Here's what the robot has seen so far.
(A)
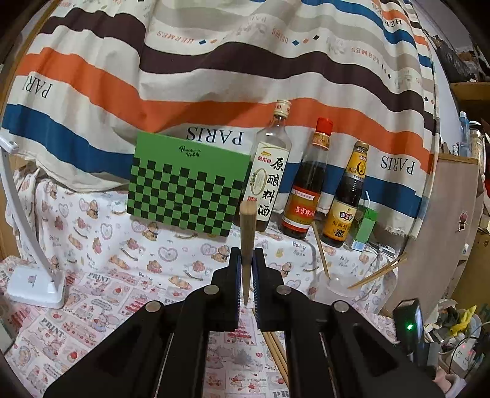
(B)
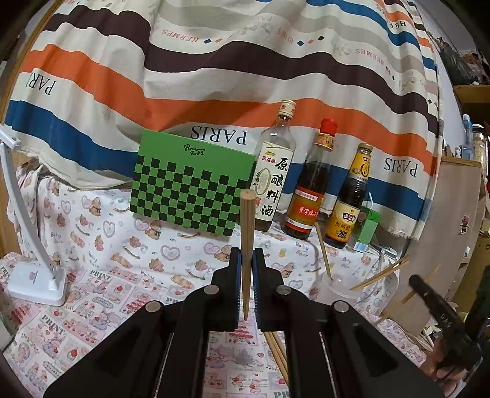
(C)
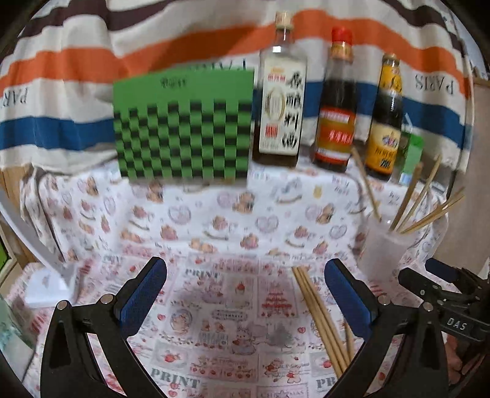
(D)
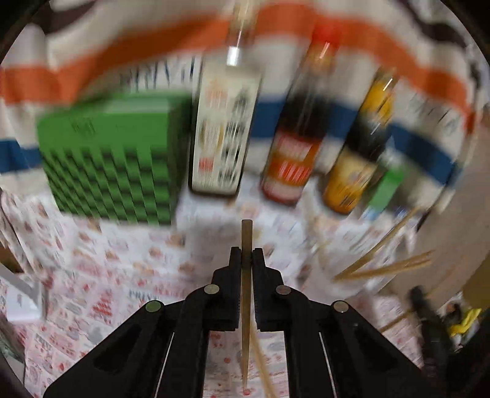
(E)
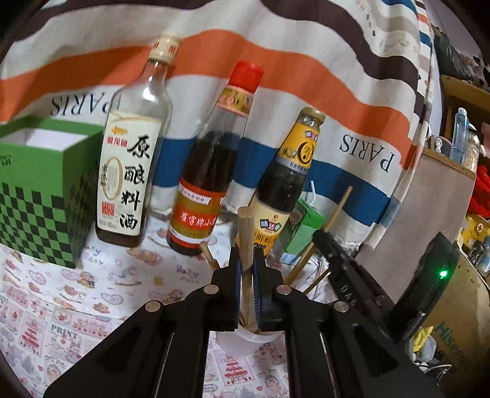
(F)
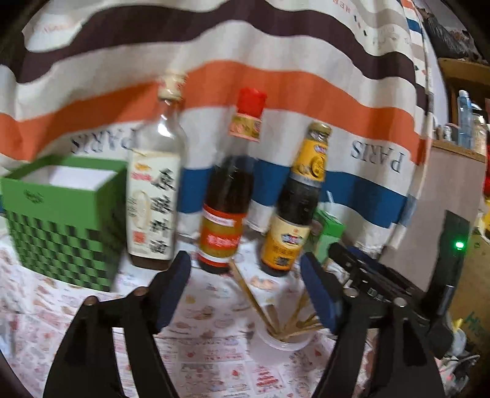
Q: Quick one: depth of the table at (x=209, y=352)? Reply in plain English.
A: Measured from the camera, the table at (x=209, y=352) is 25.2 centimeters away.
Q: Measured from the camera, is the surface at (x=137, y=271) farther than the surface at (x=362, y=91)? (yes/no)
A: No.
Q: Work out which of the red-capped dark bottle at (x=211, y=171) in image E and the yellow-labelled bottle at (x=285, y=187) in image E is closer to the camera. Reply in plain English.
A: The nearer to the camera, of the red-capped dark bottle at (x=211, y=171) in image E and the yellow-labelled bottle at (x=285, y=187) in image E, is the red-capped dark bottle.
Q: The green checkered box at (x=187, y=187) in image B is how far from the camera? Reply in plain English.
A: The green checkered box at (x=187, y=187) in image B appears at a camera distance of 26.5 centimeters.
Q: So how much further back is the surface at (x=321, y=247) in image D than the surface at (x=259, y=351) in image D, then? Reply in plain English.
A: The range offset of the surface at (x=321, y=247) in image D beyond the surface at (x=259, y=351) in image D is 8.1 centimeters.
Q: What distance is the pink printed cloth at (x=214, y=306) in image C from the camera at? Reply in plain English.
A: The distance between the camera and the pink printed cloth at (x=214, y=306) in image C comes out to 21.7 centimeters.
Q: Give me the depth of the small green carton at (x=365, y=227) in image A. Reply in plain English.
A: The distance between the lens and the small green carton at (x=365, y=227) in image A is 38.3 centimeters.
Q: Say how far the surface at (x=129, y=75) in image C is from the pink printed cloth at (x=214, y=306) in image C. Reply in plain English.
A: The surface at (x=129, y=75) in image C and the pink printed cloth at (x=214, y=306) in image C are 37.0 centimeters apart.
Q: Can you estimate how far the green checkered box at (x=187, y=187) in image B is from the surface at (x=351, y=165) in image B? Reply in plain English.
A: A string stretched from the surface at (x=351, y=165) in image B to the green checkered box at (x=187, y=187) in image B would measure 34.4 centimeters.
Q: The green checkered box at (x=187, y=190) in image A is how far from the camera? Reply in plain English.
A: Along the camera's viewing axis, the green checkered box at (x=187, y=190) in image A is 26.6 centimeters out.
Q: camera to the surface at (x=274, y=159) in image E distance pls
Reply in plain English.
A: In camera coordinates, the surface at (x=274, y=159) in image E has a depth of 24.7 centimeters.
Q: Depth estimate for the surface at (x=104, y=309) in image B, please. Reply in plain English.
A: Measured from the camera, the surface at (x=104, y=309) in image B is 19.9 centimeters away.
